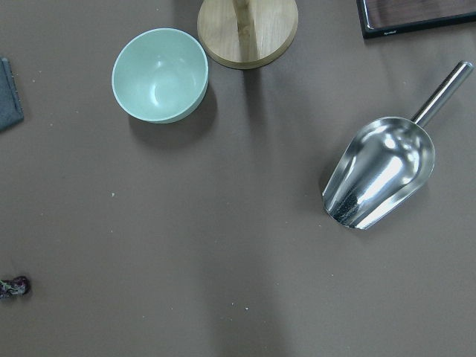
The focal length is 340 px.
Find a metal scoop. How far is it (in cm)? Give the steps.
Location: (387, 161)
Edge pixels: (383, 117), (429, 175)
Apparent span = √((429 - 383)² + (175 - 117)²) = 74 px
Physical span ≈ 8.7 cm
Distance from the camera = focal length · physical span / apparent span = 340 · 8.7 / 74 = 40.0 cm
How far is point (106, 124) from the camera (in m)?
0.52
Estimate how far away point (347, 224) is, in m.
0.43
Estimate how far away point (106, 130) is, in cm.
52.0
